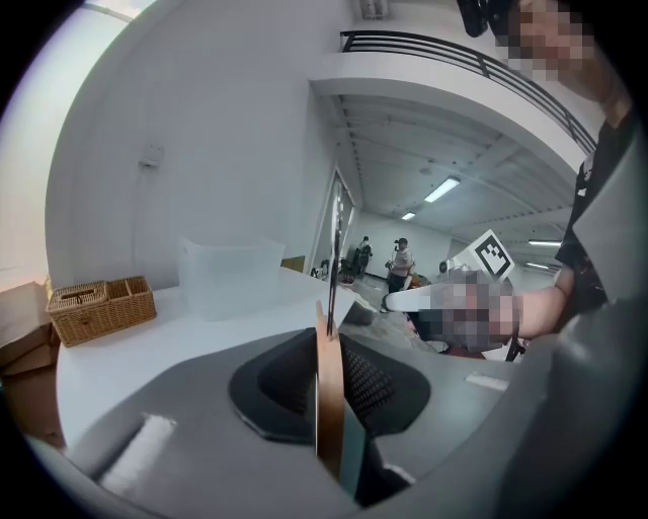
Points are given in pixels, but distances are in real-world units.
Measured point to point, the spot at [294, 183] and the spot at [396, 298] are 1.46 metres apart.
The actual distance between the spot at [376, 324] and the spot at [281, 215] is close to 2.67 metres.
The camera's distance to the spot at [376, 324] is greater than its distance to the spot at [281, 215] by 1.46 metres.
Of the spot at [332, 173] and the spot at [359, 353], the one sitting further away is the spot at [332, 173].
The z-distance from the camera to the spot at [211, 159] is 0.58 metres.
